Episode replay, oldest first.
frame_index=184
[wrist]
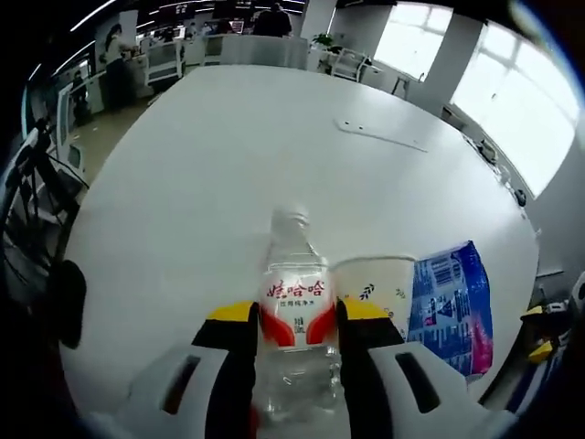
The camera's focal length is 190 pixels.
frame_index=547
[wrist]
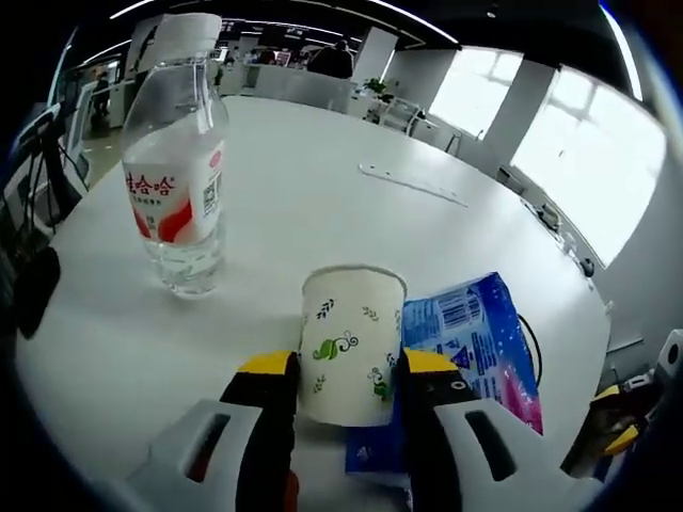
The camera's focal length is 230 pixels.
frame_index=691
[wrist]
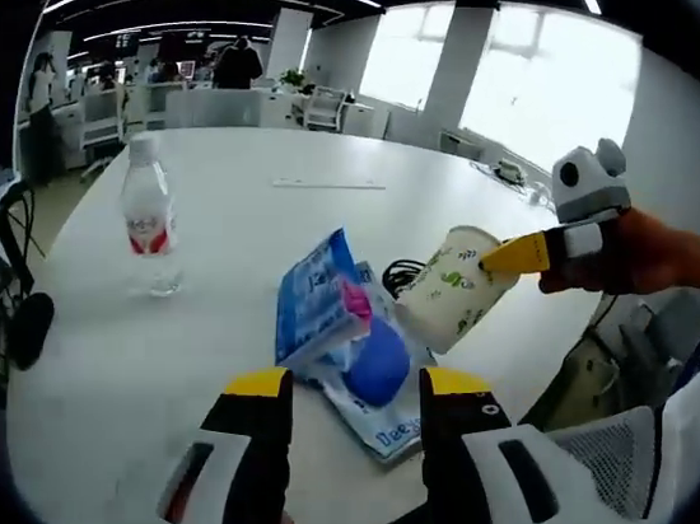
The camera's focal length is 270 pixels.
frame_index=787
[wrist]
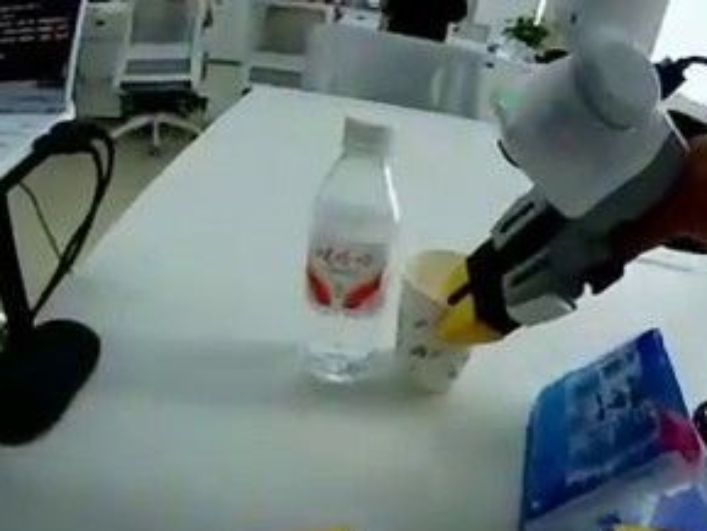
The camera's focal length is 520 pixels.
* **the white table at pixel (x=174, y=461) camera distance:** 10.6 in
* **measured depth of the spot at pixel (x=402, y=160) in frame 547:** 21.4 in
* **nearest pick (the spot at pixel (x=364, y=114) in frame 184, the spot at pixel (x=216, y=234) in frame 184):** The spot at pixel (x=216, y=234) in frame 184
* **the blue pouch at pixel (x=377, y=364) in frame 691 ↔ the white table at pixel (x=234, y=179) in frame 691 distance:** 18.4 in
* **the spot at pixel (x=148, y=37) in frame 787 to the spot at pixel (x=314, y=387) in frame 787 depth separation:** 86.6 in
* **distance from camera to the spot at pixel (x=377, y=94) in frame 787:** 45.3 in
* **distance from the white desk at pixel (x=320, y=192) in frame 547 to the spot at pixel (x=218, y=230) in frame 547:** 7.5 in
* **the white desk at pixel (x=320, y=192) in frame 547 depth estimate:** 11.5 in
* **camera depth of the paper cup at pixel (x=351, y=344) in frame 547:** 3.7 in
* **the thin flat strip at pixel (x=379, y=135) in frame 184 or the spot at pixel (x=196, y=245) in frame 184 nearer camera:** The spot at pixel (x=196, y=245) in frame 184
